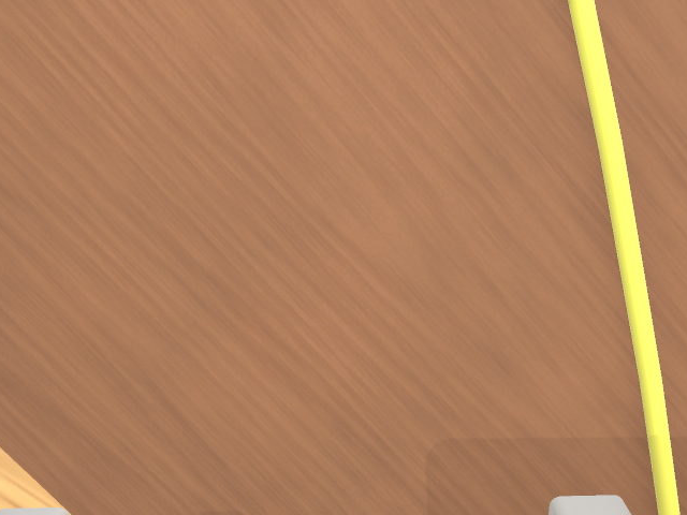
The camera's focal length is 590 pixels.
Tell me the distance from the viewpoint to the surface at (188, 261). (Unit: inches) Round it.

I'd say 6 inches.

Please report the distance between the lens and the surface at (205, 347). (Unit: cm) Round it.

That's 16 centimeters.

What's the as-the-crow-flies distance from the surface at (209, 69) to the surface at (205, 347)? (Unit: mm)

They're about 71 millimeters apart.

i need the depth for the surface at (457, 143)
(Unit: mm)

Roughly 139 millimeters.

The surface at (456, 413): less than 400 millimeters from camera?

Yes

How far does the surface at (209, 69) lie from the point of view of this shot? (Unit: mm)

141 millimeters from the camera.

